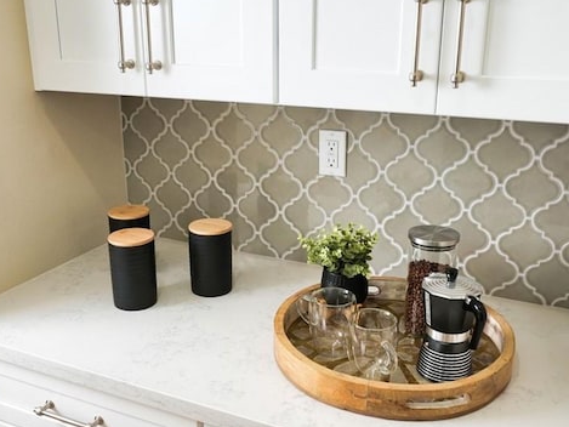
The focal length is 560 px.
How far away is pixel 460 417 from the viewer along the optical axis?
104 centimetres

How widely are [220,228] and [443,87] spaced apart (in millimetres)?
661

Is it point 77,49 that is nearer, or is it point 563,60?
point 563,60

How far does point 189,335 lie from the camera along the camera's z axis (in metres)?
1.31

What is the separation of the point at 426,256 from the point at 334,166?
0.39 metres

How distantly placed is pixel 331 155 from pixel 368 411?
736 mm

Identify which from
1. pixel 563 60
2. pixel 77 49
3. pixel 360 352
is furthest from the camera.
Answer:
pixel 77 49

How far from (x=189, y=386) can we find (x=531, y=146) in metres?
0.95

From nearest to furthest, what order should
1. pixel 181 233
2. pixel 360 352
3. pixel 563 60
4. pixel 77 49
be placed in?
pixel 563 60 → pixel 360 352 → pixel 77 49 → pixel 181 233

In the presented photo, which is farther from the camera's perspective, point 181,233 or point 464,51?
point 181,233

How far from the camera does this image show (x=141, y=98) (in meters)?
1.76

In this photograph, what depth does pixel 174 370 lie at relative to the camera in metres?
1.18

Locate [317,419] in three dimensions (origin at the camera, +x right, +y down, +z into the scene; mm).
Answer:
(60, 376, 1034)

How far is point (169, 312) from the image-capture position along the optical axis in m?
1.42

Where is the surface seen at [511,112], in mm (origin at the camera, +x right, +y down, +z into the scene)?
(418, -187, 1046)

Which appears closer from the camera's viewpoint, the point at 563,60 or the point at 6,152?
the point at 563,60

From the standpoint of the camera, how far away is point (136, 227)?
5.21 feet

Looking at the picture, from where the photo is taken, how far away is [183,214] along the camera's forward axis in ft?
5.97

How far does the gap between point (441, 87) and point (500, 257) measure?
1.89 feet

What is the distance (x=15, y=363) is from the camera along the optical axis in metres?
1.27

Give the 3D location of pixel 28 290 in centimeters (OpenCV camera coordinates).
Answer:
(-69, 21, 152)

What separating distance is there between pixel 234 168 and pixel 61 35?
591mm

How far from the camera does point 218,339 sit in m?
1.29
